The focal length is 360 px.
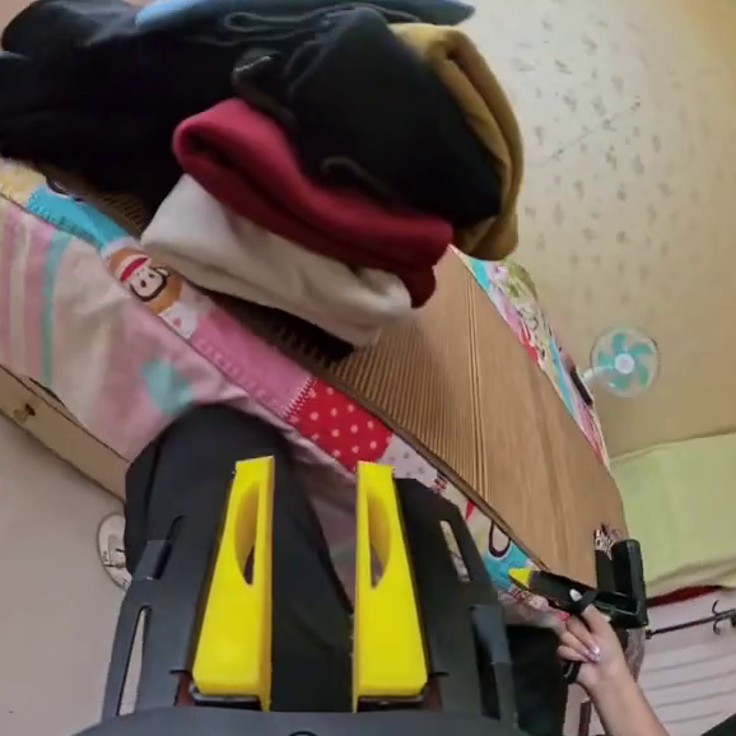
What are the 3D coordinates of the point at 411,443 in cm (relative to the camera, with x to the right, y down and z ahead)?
(5.4, 8.9, 42.7)

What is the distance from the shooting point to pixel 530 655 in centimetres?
50.6

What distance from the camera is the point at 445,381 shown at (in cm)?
58.8

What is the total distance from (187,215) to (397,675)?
1.080 feet

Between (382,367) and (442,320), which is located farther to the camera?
(442,320)

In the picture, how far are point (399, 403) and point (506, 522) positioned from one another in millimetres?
256

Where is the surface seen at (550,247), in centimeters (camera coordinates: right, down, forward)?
(89.8, -63.5, 167.6)

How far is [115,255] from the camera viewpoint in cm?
30.1

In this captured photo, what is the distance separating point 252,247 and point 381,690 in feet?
0.99

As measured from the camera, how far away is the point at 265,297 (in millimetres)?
319

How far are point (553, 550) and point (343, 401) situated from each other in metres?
0.54

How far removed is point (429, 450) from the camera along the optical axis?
0.45 metres

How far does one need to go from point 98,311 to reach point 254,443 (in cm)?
21.0

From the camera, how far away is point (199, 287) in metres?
0.33

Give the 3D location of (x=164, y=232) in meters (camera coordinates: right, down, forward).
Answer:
(-0.164, -0.125, 0.272)

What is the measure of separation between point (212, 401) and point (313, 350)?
123mm

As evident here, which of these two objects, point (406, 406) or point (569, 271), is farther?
point (569, 271)

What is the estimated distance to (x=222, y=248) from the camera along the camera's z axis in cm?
28.1

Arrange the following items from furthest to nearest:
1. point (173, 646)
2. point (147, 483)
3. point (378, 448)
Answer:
point (378, 448) → point (147, 483) → point (173, 646)

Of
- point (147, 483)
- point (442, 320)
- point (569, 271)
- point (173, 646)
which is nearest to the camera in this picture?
point (173, 646)

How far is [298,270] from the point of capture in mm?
296

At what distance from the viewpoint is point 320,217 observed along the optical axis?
248 mm
